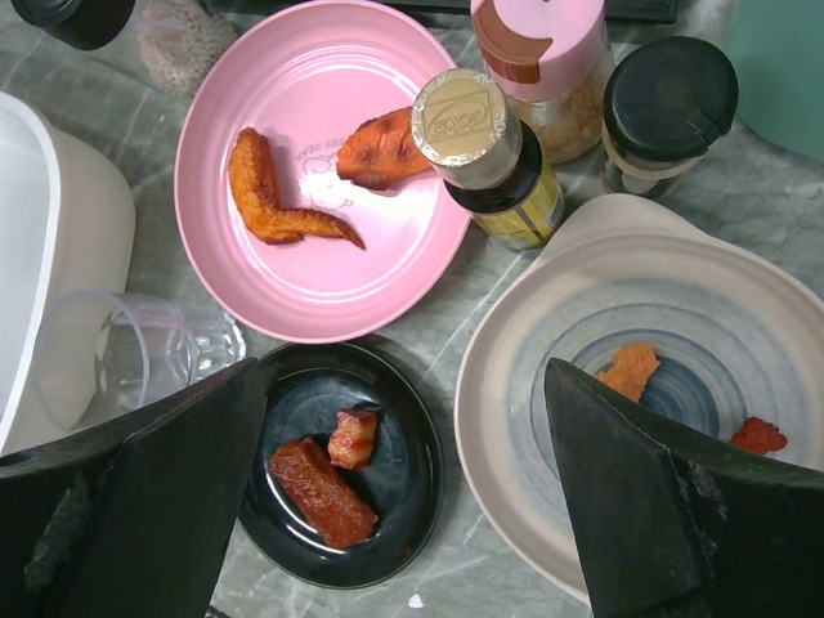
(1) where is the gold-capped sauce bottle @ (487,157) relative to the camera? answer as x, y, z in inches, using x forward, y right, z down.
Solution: 5.5, 0.7, -1.6
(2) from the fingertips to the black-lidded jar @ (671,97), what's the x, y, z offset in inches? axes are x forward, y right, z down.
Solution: 0.6, 3.4, -3.4
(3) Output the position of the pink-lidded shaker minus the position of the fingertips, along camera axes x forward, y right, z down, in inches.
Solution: 1.0, 1.9, -4.3
